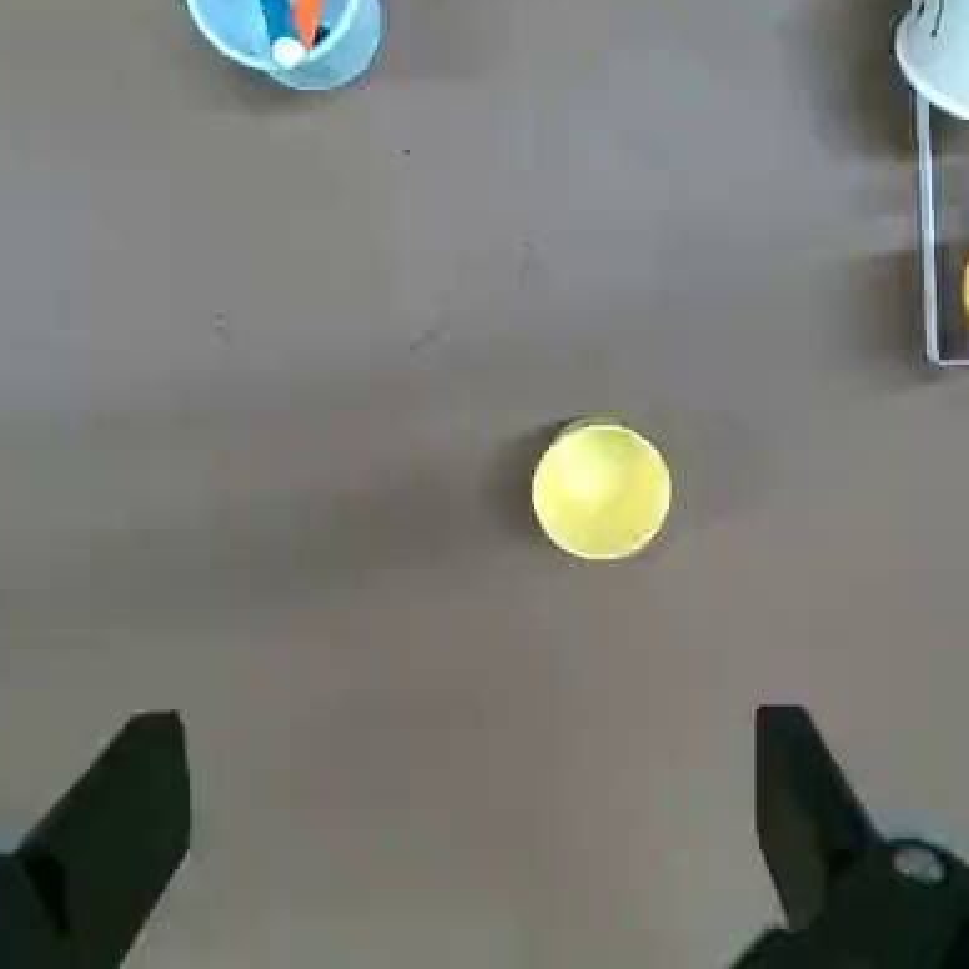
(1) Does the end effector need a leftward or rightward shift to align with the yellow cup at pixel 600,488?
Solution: right
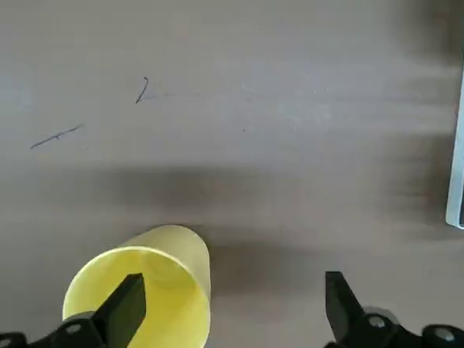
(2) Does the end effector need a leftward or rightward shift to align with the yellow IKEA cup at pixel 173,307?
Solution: left
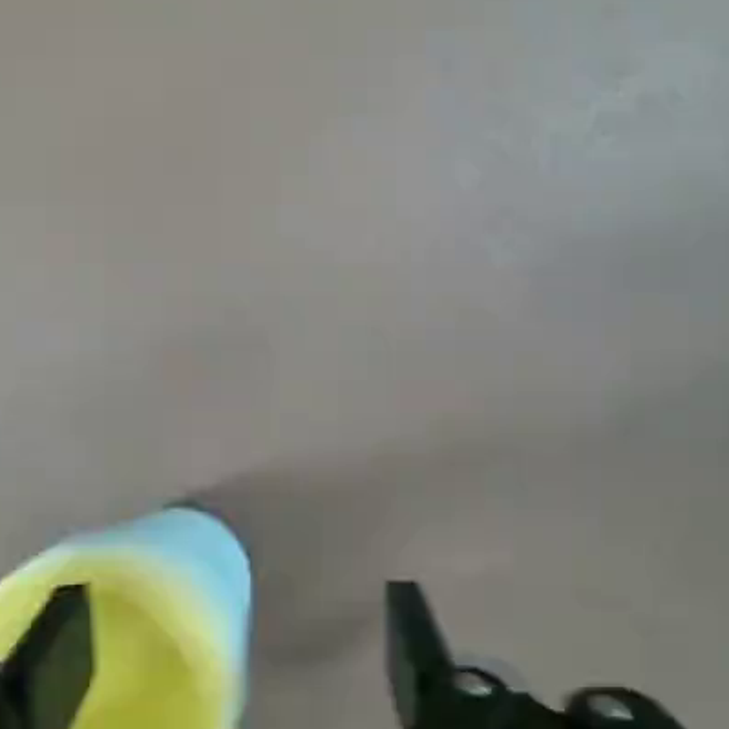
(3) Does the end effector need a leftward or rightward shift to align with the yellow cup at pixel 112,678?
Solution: left
